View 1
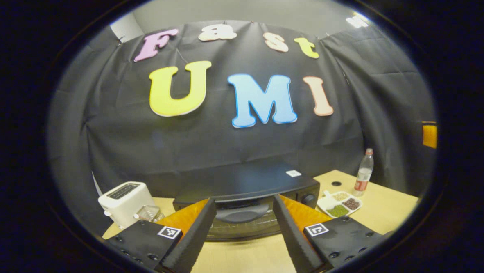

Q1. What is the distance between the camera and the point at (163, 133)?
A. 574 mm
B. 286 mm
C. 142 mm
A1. A. 574 mm

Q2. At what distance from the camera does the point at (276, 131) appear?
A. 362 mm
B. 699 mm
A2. B. 699 mm

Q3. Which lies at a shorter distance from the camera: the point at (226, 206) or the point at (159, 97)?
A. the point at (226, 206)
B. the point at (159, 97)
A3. A. the point at (226, 206)

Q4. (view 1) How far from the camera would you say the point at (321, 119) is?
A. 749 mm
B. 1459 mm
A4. A. 749 mm

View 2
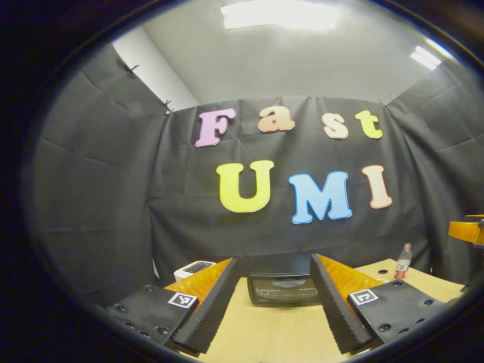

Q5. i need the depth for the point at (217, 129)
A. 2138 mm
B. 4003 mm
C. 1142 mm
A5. C. 1142 mm

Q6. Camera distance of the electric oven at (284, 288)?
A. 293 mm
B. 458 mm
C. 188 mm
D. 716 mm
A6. B. 458 mm

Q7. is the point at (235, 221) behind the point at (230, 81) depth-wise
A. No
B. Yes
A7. A. No

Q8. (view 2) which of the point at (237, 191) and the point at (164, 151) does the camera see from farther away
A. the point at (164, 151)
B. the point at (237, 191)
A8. A. the point at (164, 151)

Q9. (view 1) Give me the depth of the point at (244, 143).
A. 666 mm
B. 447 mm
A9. A. 666 mm

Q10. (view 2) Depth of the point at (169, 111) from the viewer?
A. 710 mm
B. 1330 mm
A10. B. 1330 mm

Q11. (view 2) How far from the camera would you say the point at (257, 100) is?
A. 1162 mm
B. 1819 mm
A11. A. 1162 mm

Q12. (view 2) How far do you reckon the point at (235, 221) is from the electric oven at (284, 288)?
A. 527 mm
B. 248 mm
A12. A. 527 mm

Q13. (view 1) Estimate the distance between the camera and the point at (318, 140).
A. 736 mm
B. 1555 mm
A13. A. 736 mm

